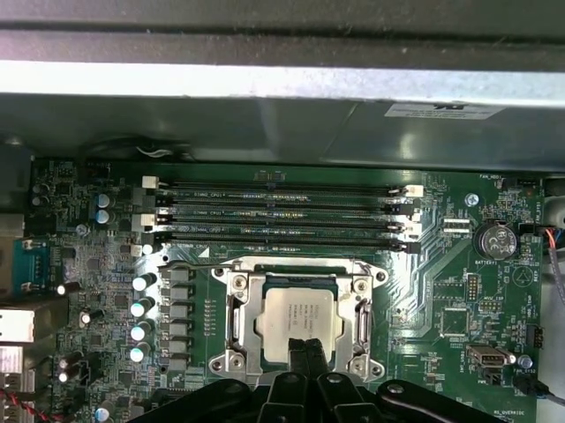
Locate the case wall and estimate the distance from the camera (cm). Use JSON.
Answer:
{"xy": [265, 78], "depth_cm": 5.6}

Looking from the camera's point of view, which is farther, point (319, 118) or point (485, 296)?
point (485, 296)

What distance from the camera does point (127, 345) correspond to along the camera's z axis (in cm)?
20.5

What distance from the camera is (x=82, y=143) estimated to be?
167 millimetres

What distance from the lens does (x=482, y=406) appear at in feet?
0.671

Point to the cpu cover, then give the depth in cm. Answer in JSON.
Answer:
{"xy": [241, 300], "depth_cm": 20.1}

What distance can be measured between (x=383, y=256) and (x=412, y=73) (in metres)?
0.160

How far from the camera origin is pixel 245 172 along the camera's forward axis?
203 mm

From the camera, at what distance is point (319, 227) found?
7.98 inches

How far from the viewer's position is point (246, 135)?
0.497 feet

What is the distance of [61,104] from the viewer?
0.113 m

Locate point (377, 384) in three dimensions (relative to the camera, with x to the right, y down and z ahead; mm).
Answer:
(56, 100, 204)

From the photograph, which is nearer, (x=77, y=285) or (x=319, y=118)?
(x=319, y=118)

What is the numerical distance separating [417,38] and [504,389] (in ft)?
0.746

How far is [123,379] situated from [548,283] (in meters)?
0.268

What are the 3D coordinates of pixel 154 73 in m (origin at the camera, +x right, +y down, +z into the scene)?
(-0.021, -0.023, 0.056)

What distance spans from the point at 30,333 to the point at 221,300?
98 mm

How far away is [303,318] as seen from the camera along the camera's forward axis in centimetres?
19.6
